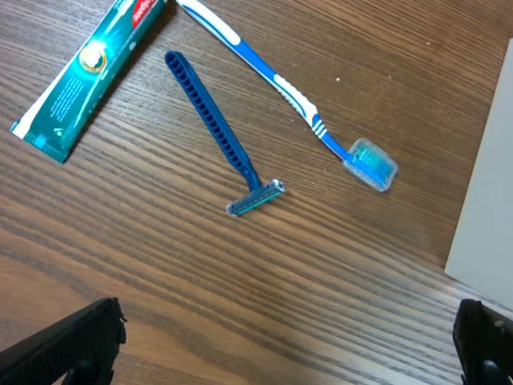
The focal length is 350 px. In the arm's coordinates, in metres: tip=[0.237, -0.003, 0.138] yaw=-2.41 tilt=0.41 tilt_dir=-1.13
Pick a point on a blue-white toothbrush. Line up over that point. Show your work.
Blue-white toothbrush: pixel (367, 160)
Spot straight below the gripper: (263, 227)
Offset right in the picture: about 0.071 m
Offset up in the picture: about 0.046 m
Picture right, in the arm's axes = (cos(yaw), sin(yaw)) = (cos(-2.41), sin(-2.41)) = (-0.744, -0.668)
Picture up, in the arm's axes = (-sin(yaw), cos(yaw)) = (0.668, -0.744)
Move = offset right * picture right + offset up * picture up = 0.071 * (-0.744, -0.668) + 0.046 * (0.668, -0.744) = (-0.022, -0.082) m
New position = tip + move = (0.237, -0.003) + (-0.022, -0.082) = (0.215, -0.085) m
Distance to move = sqrt((-0.022)^2 + (-0.082)^2) = 0.085 m
Lined up already (within 0.02 m)? 0.085 >= 0.02, so no
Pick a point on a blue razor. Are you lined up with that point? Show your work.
Blue razor: pixel (262, 193)
Spot straight below the gripper: (263, 227)
Offset right in the picture: about -0.001 m
Offset up in the picture: about 0.025 m
Picture right, in the arm's axes = (cos(yaw), sin(yaw)) = (cos(-2.41), sin(-2.41)) = (-0.744, -0.668)
Picture up, in the arm's axes = (-sin(yaw), cos(yaw)) = (0.668, -0.744)
Move = offset right * picture right + offset up * picture up = -0.001 * (-0.744, -0.668) + 0.025 * (0.668, -0.744) = (0.017, -0.018) m
New position = tip + move = (0.237, -0.003) + (0.017, -0.018) = (0.254, -0.021) m
Distance to move = sqrt(0.017^2 + (-0.018)^2) = 0.025 m
Lined up (within 0.02 m)? 0.025 >= 0.02, so no
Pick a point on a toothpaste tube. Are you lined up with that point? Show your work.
Toothpaste tube: pixel (50, 124)
Spot straight below the gripper: (263, 227)
Offset right in the picture: about -0.132 m
Offset up in the picture: about 0.067 m
Picture right, in the arm's axes = (cos(yaw), sin(yaw)) = (cos(-2.41), sin(-2.41)) = (-0.744, -0.668)
Picture up, in the arm's axes = (-sin(yaw), cos(yaw)) = (0.668, -0.744)
Move = offset right * picture right + offset up * picture up = -0.132 * (-0.744, -0.668) + 0.067 * (0.668, -0.744) = (0.143, 0.038) m
New position = tip + move = (0.237, -0.003) + (0.143, 0.038) = (0.380, 0.035) m
Distance to move = sqrt(0.143^2 + 0.038^2) = 0.148 m
Lined up (within 0.02 m)? 0.148 >= 0.02, so no
